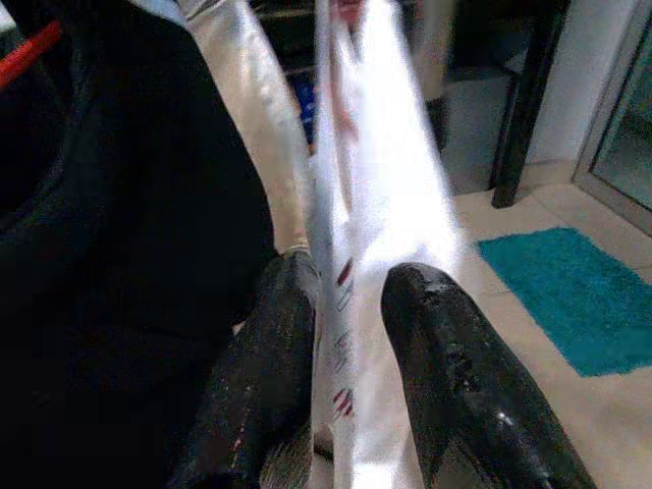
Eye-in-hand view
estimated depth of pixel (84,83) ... 18cm.
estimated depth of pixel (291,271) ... 8cm.
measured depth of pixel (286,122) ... 32cm.
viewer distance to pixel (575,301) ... 101cm.
